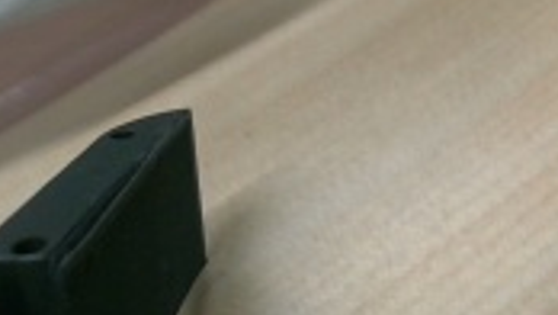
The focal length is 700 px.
### Between the surface at (104, 207) and the surface at (351, 30), which is at greater depth?
surface at (351, 30)

### Estimate the distance from the camera to the surface at (357, 245). In cm, please. Leave out the unit.
10.8

### How far from the surface at (1, 43) is the surface at (104, 207), in cm? Leave out the unit.
5.7

### Checking: how far is the surface at (177, 281) from my camera right now, in cm? Leave out the unit.
8.9

### If I'm looking through this camera, how far away is the surface at (1, 43), in cm? Leave out the unit.
11.8

